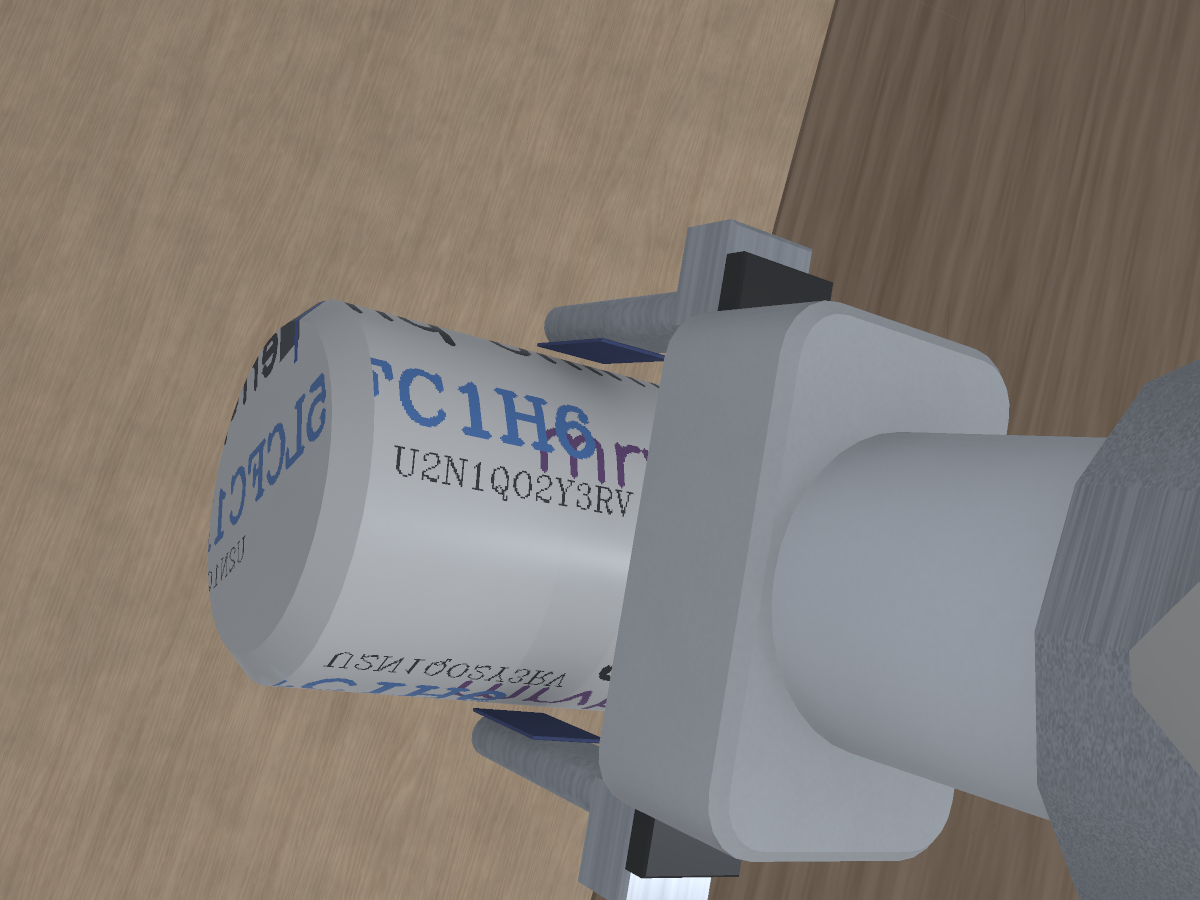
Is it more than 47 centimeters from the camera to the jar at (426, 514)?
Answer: No
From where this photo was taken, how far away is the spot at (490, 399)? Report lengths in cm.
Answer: About 24.8 centimeters
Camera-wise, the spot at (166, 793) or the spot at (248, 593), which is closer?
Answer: The spot at (248, 593)
